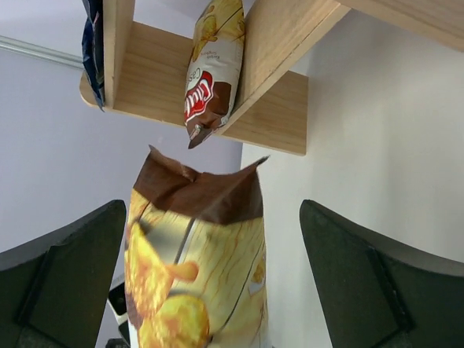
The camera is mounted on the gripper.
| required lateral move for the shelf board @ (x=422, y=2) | right |
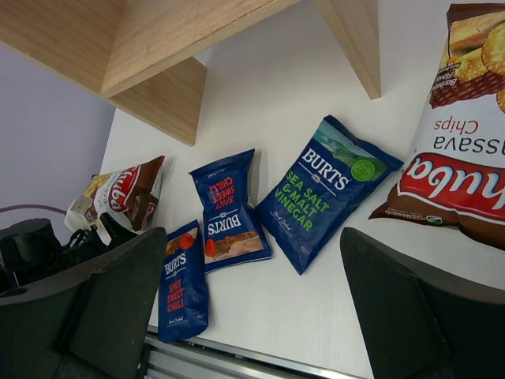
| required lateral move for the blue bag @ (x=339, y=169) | right |
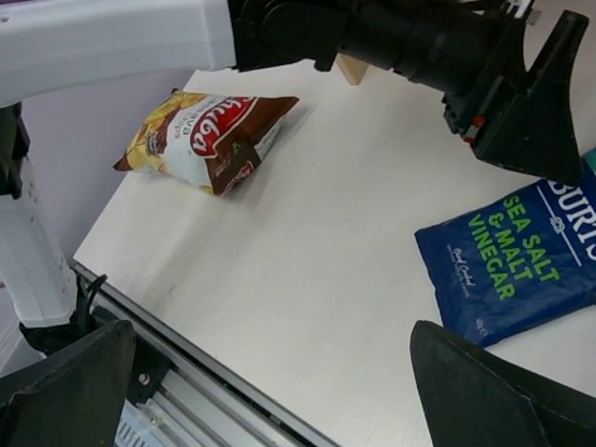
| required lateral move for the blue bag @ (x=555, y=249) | right |
